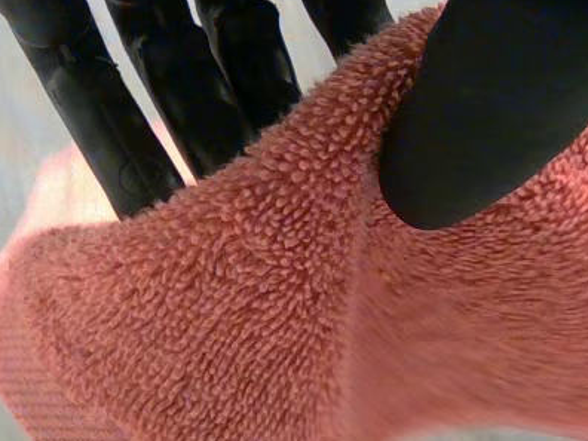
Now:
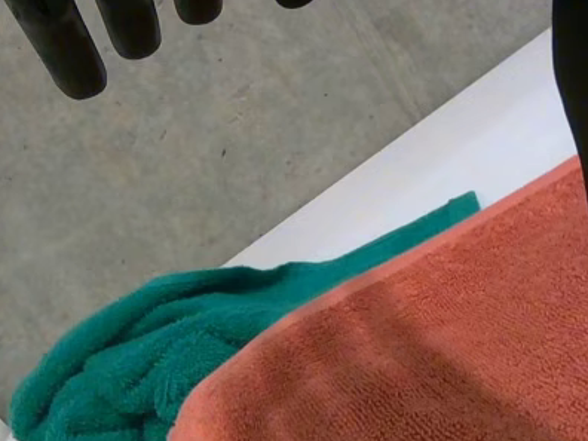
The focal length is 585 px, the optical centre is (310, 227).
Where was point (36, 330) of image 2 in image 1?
out of view
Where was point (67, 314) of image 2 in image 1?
out of view
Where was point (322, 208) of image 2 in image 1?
out of view
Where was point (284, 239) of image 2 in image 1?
out of view
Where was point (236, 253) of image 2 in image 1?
out of view
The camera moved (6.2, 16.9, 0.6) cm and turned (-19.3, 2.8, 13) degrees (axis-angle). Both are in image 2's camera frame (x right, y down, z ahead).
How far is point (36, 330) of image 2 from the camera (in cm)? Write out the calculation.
Match in image 1: out of view, so can't triangulate
Depth ≈ 61.9 cm
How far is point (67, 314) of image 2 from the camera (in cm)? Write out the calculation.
Match in image 1: out of view, so can't triangulate
Depth ≈ 62.3 cm
